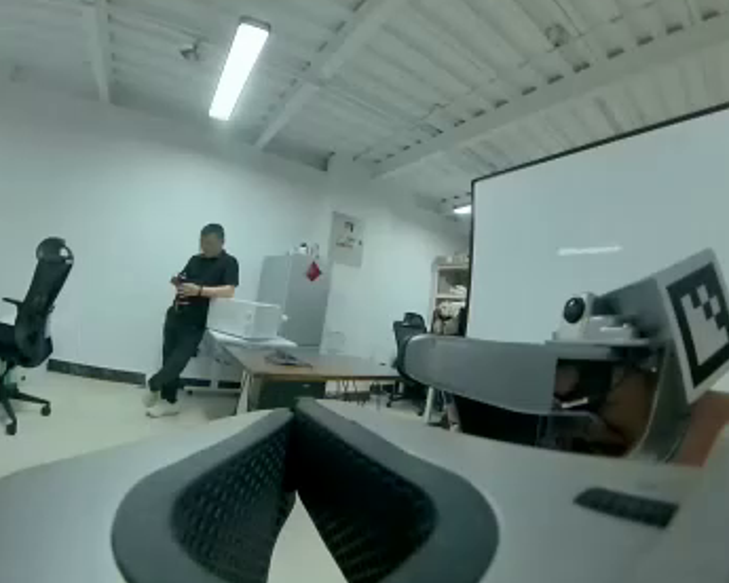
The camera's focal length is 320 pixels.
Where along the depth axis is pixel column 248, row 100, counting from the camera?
2.48m
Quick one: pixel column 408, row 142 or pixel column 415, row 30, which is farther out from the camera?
pixel column 408, row 142
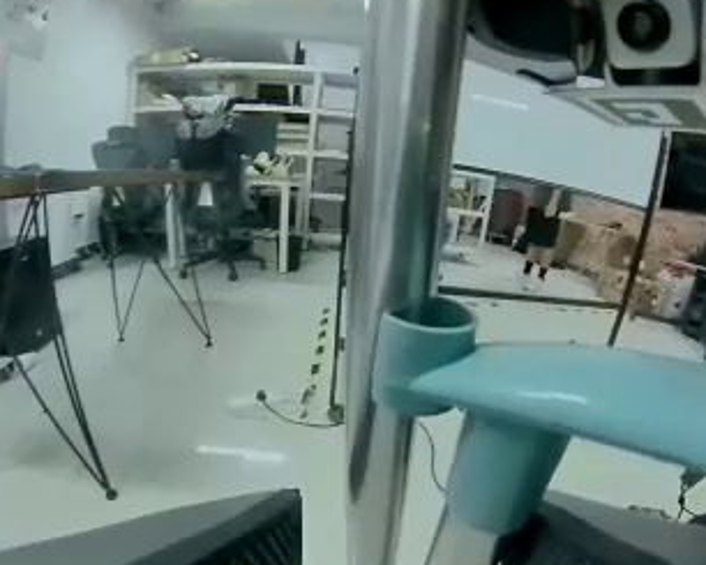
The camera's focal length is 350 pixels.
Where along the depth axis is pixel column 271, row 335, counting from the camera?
1.65m
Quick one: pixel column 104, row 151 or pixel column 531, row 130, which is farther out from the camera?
pixel column 104, row 151
